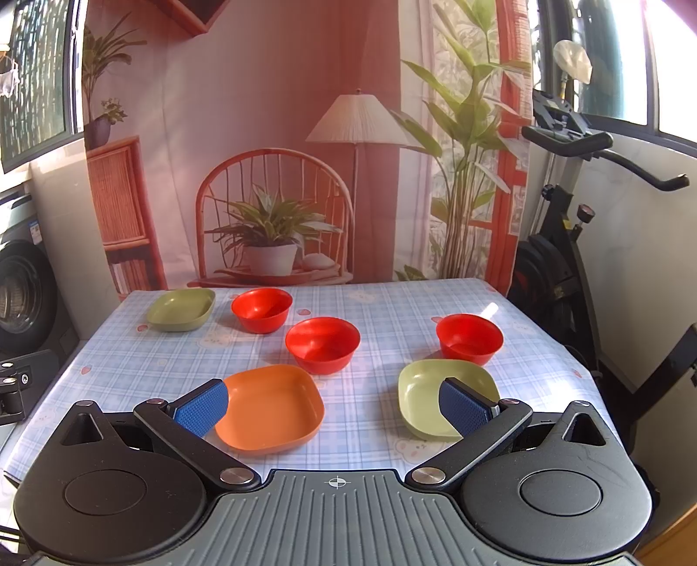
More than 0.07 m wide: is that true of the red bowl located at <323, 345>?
yes

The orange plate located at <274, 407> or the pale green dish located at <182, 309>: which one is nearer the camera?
the orange plate

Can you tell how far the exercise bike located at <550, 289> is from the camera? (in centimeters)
approximately 83.4 cm

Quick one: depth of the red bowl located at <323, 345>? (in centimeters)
approximately 57.1 cm

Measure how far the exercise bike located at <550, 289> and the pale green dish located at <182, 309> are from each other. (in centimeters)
approximately 101.8 cm

